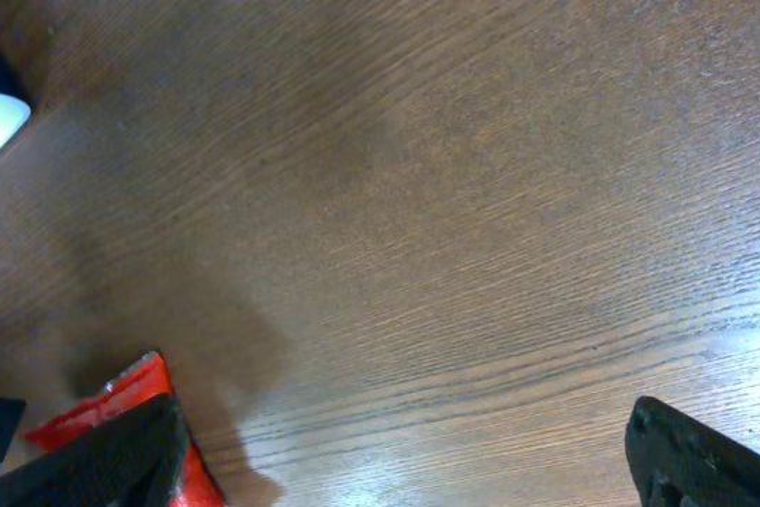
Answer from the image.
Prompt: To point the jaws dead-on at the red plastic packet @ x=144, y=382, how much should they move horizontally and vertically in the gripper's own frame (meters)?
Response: 0.184 m to the left and 0.145 m down

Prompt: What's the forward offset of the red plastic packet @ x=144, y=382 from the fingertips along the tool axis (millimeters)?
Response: 179 mm

